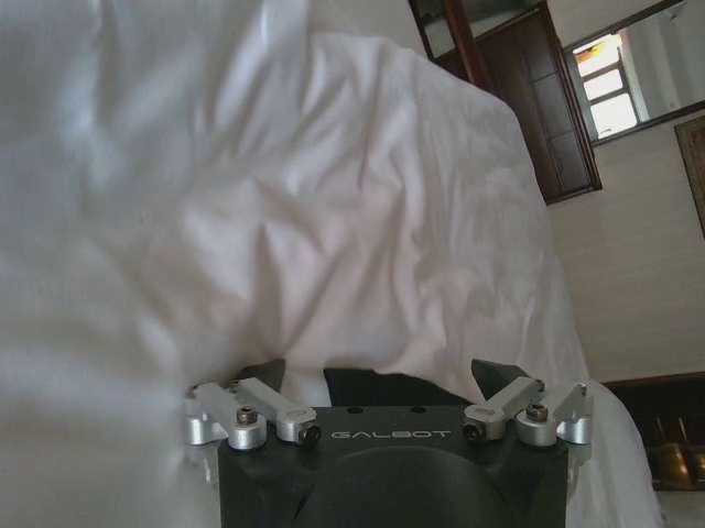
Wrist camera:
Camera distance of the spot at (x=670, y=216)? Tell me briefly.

117 inches.

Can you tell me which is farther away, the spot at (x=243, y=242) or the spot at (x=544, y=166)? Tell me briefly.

The spot at (x=544, y=166) is farther.

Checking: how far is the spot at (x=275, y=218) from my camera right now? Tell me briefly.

9 inches.

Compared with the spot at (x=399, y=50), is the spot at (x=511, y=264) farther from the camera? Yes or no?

Yes

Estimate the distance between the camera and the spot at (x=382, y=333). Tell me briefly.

Its depth is about 10 inches.

